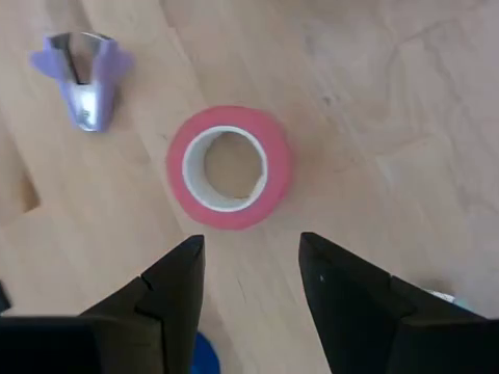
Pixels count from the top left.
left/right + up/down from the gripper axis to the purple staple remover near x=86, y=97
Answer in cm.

8.7 cm to the left, then 3.8 cm up

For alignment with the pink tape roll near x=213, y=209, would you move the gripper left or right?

Left

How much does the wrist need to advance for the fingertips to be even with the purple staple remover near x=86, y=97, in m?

0.104 m

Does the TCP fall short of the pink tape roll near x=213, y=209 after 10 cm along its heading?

Nope

